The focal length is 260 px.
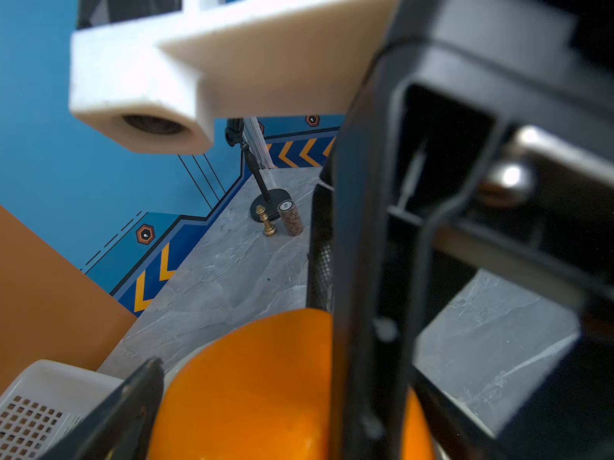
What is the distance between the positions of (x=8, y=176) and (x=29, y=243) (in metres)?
0.105

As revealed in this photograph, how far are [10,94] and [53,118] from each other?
5.7 centimetres

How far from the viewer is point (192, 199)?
67.7 cm

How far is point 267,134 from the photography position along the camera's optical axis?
2.806 ft

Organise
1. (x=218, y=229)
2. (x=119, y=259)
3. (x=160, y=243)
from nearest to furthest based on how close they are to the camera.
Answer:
1. (x=119, y=259)
2. (x=160, y=243)
3. (x=218, y=229)

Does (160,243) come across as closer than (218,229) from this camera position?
Yes

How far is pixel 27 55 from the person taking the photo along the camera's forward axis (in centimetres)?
36.5

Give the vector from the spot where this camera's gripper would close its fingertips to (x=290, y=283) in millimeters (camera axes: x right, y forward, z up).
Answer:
(-25, 408, -49)

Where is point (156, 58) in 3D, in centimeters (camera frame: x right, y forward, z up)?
(-3.6, 5.8, 3.9)

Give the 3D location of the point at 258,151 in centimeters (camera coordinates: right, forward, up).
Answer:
(-17.1, 87.6, 25.3)

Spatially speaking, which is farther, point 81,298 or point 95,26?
point 81,298

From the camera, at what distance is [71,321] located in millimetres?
445

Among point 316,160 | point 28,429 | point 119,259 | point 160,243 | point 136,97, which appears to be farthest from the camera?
point 316,160

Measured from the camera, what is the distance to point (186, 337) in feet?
1.568

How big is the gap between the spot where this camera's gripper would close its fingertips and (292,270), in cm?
43.0

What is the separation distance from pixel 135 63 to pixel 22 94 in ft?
1.793

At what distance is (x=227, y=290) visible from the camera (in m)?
0.531

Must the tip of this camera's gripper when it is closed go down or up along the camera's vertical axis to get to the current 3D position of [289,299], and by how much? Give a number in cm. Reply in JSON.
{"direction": "down", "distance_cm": 7.2}

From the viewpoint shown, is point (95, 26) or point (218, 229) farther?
point (218, 229)

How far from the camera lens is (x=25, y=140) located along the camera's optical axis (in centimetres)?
37.1

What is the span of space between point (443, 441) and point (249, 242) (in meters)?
0.577

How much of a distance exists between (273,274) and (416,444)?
18.41 inches

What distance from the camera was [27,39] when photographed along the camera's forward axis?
364mm

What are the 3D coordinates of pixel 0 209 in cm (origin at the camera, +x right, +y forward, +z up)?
(-48.0, 35.0, 3.0)

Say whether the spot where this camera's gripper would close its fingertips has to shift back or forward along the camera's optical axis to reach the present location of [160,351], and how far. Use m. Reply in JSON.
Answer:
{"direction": "forward", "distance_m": 0.373}

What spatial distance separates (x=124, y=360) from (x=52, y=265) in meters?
0.215

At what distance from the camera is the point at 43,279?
15.88 inches
